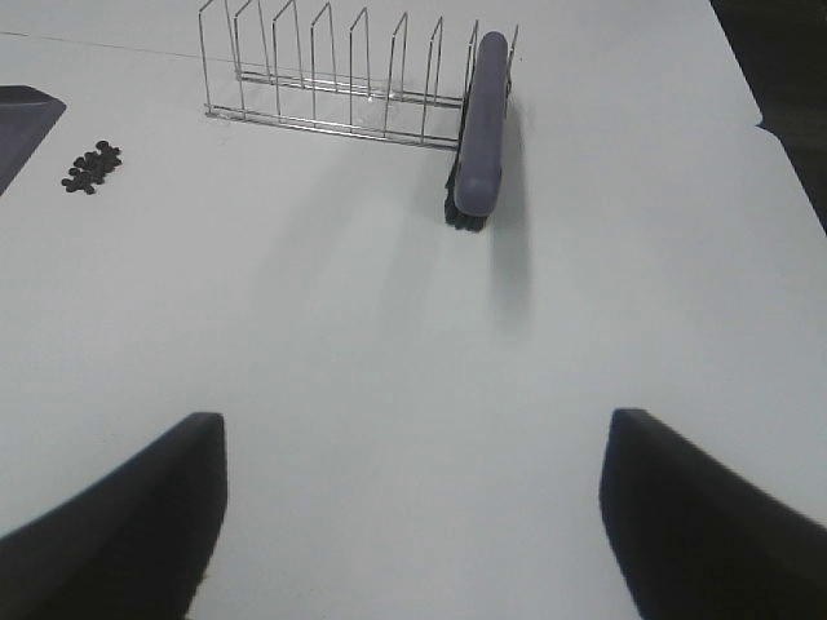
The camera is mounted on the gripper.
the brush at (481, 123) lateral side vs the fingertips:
right
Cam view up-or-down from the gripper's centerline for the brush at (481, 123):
up
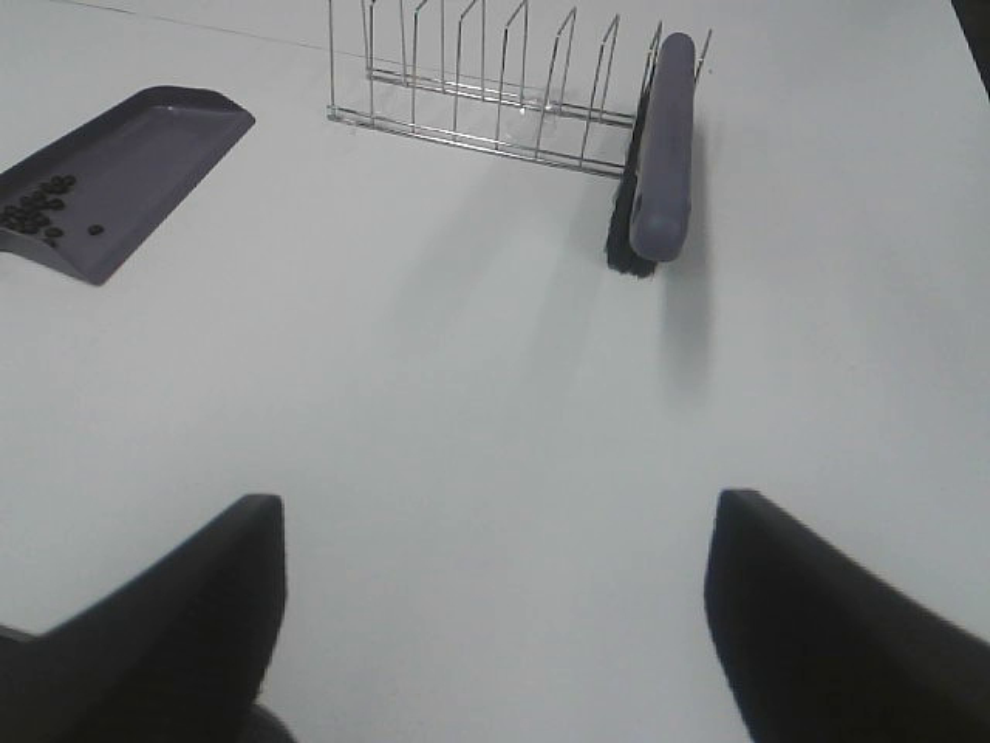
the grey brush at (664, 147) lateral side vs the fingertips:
right
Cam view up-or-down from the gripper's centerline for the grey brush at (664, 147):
up
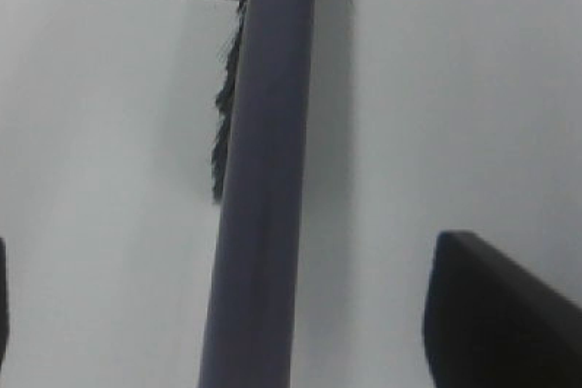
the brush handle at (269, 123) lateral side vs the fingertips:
right
